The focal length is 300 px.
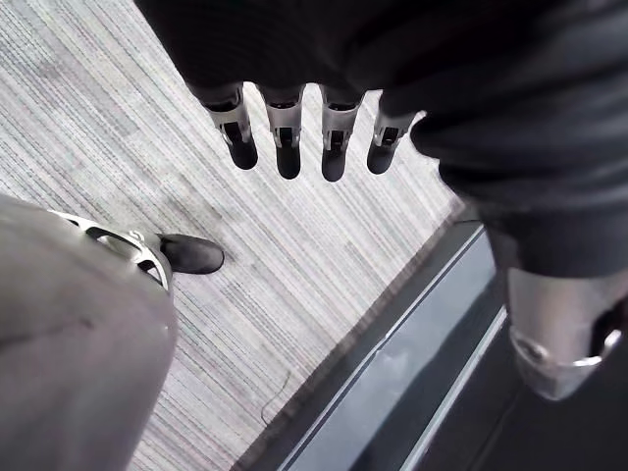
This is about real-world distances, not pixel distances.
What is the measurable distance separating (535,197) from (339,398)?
523 mm

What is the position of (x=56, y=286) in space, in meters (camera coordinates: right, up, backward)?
(-0.147, -0.023, -0.165)

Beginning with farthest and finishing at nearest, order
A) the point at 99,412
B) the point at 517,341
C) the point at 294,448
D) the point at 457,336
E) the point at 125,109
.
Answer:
the point at 457,336 > the point at 125,109 > the point at 294,448 > the point at 99,412 > the point at 517,341

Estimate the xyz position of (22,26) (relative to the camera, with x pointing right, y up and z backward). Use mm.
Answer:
(-494, 358, -474)

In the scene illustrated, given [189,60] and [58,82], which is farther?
[58,82]

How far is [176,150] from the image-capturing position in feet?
1.812

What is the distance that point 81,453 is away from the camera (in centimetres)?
16.5

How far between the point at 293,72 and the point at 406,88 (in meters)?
0.034

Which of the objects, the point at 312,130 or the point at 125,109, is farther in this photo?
the point at 312,130

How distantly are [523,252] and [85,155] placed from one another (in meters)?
0.639

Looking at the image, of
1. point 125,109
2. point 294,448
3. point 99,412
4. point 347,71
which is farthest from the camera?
point 125,109

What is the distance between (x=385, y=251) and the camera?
0.698m

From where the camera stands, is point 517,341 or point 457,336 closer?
point 517,341

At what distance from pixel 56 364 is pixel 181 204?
1.443 ft

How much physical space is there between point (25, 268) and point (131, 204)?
41.9cm

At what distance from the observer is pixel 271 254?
0.605 metres

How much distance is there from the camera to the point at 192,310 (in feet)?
1.801

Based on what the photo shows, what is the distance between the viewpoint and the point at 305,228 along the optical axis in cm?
63.3

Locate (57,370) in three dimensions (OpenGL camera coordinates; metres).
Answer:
(-0.135, -0.064, -0.151)

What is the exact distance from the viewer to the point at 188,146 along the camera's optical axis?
0.560m

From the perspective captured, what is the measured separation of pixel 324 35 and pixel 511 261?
6.9 centimetres

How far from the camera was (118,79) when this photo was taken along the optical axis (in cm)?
52.4

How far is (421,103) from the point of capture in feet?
0.210
